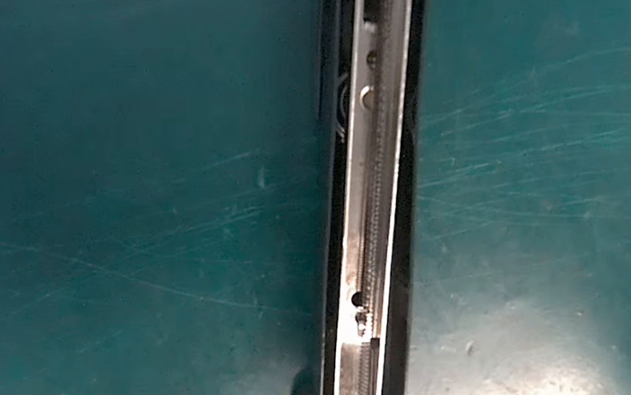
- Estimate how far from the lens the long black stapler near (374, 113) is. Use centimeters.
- 12.9 cm.
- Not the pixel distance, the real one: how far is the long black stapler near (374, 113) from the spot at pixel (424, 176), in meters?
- 0.037 m.
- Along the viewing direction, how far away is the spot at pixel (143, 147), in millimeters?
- 153 mm.
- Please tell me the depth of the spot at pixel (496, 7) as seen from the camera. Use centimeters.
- 15.6 cm.
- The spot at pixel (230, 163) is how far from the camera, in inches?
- 6.1 in.
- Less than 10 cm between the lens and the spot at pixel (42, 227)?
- No.
